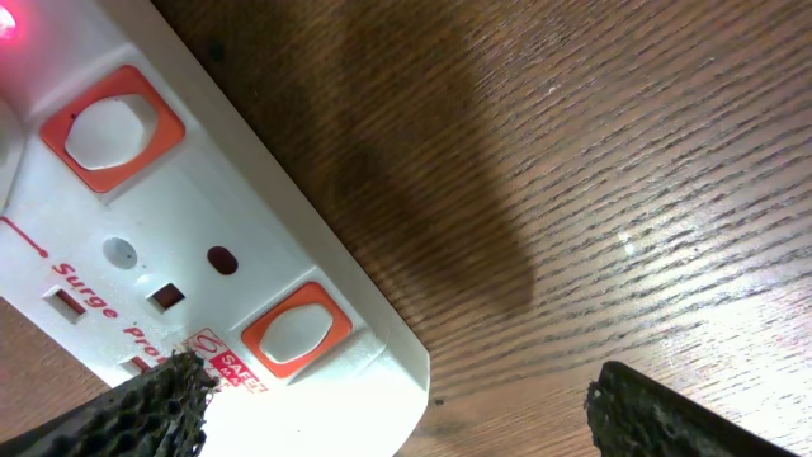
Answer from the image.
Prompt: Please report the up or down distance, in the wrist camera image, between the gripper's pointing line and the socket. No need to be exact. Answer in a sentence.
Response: You need 33 mm up.

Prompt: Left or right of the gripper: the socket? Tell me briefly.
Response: Hmm, left.

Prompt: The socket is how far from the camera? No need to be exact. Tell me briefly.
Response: Somewhere near 84 mm.

